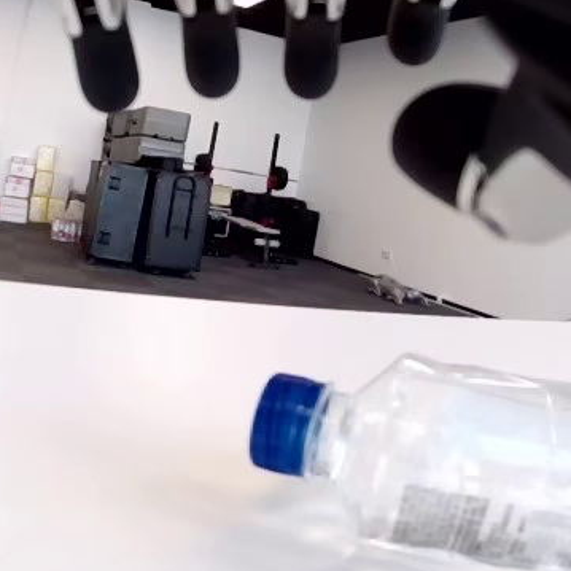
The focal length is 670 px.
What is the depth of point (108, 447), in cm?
22.4
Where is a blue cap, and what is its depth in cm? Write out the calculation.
Position in the image: (288, 398)
Opposite edges: (272, 469), (296, 377)
Span in the image = sqrt((296 - 272)^2 + (469 - 377)^2) = 95 px
Physical span ≈ 2.8 cm
Depth = focal length * physical span / span in the image = 670 * 2.8 / 95 = 19.7 cm
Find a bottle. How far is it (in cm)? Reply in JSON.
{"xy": [455, 462], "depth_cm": 15.5}
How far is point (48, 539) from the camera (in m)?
0.156
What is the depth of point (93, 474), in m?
0.201
